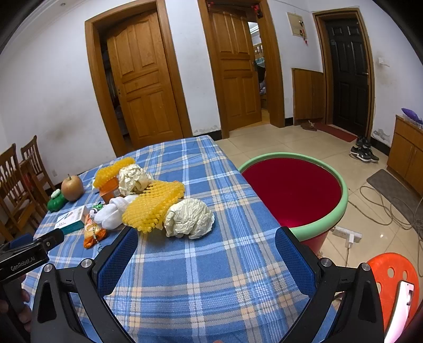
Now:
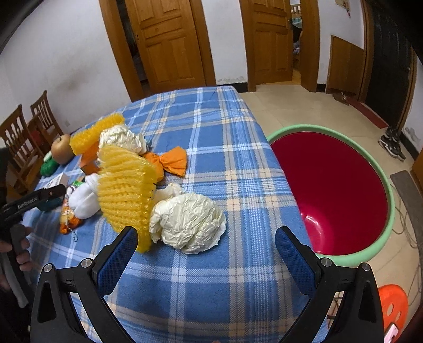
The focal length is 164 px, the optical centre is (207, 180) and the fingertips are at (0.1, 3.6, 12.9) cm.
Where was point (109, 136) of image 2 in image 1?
[128, 170]
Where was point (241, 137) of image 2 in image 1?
[218, 169]
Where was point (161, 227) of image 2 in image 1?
[173, 221]
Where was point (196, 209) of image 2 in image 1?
[195, 206]
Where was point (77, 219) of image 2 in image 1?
[104, 232]
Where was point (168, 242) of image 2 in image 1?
[179, 230]
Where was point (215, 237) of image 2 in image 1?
[209, 225]
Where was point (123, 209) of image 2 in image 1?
[147, 215]
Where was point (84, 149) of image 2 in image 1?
[106, 182]
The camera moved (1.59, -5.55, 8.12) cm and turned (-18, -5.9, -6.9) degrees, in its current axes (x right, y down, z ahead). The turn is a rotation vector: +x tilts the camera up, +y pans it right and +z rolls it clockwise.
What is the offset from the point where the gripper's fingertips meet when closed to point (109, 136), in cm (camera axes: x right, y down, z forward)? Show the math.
Match in image 1: (128, 170)
Lens distortion: too large to triangulate
Depth by eye ≈ 15.7 cm
Right of the camera ≈ -11.2 cm
Down from the camera ≈ -5.0 cm
Offset = (right, down, depth) - fingertips = (-11.2, -5.0, 15.7) - (0.1, 3.6, 12.9) = (-11.3, -8.6, 2.8) cm
Between the fingers? no
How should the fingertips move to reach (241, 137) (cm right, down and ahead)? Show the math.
Match in image 1: (218, 169)
Lens distortion: too large to triangulate
Depth by eye ≈ 22.1 cm
Right of the camera ≈ 4.7 cm
Down from the camera ≈ -6.1 cm
Offset = (right, down, depth) - fingertips = (4.7, -6.1, 22.1) - (0.1, 3.6, 12.9) = (4.6, -9.7, 9.2) cm
Between the fingers? no
